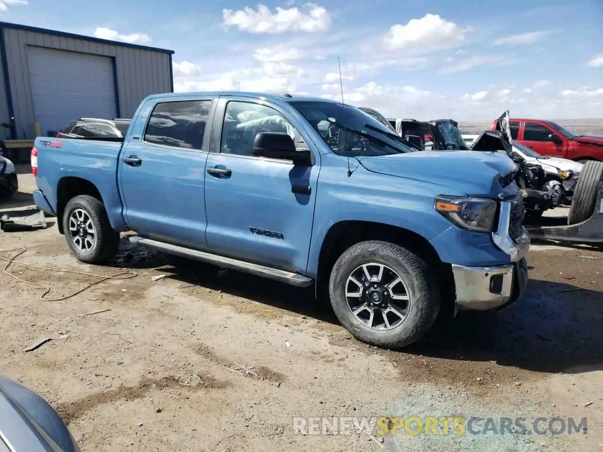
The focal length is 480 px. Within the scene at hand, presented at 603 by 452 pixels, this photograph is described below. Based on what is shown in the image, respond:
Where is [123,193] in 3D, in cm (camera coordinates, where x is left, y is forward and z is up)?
(188, 512, 34)

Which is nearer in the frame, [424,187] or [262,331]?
[424,187]

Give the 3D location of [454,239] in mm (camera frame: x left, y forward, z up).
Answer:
(-1034, 3273, -91)

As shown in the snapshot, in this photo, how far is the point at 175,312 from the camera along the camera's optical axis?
173 inches

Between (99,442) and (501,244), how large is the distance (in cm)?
278

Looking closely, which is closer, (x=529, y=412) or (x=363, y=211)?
(x=529, y=412)

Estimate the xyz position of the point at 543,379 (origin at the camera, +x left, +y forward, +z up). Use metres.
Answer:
(-1.67, 3.33, -1.06)

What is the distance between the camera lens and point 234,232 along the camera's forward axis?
4.30 meters

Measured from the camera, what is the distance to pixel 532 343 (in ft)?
12.8

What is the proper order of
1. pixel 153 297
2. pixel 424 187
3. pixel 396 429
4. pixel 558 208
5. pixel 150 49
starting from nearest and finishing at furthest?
pixel 396 429, pixel 424 187, pixel 153 297, pixel 558 208, pixel 150 49

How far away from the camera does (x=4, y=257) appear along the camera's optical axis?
240 inches

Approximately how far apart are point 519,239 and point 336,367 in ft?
5.47

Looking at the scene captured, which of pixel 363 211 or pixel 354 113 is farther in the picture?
pixel 354 113

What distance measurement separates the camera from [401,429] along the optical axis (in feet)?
9.08

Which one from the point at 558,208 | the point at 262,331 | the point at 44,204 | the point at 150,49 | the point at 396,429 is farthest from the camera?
the point at 150,49

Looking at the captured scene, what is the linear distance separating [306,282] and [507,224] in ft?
5.17

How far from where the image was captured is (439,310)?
3609 millimetres

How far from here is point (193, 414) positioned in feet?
9.44

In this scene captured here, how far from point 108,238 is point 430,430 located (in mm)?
4189

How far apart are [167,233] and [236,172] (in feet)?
3.76

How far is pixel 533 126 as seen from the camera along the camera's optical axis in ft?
44.1

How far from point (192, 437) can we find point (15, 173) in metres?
9.39

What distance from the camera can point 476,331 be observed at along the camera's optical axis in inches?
162
